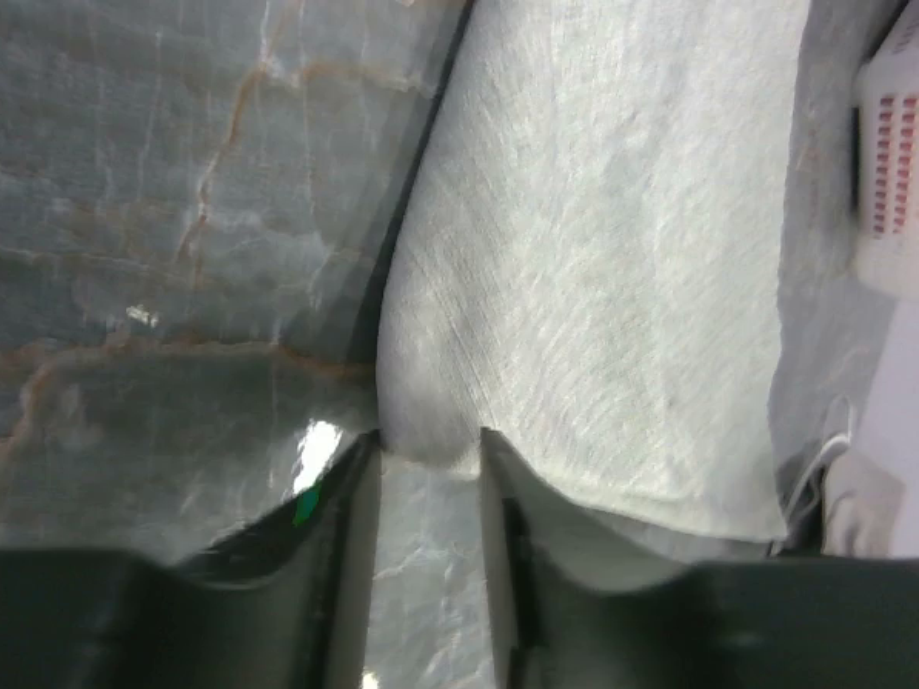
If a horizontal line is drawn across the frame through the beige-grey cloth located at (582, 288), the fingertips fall below it.
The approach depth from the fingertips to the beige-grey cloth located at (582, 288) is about 7.3 cm.
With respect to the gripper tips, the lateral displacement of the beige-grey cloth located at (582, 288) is 5.2 cm right.
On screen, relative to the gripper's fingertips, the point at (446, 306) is higher.
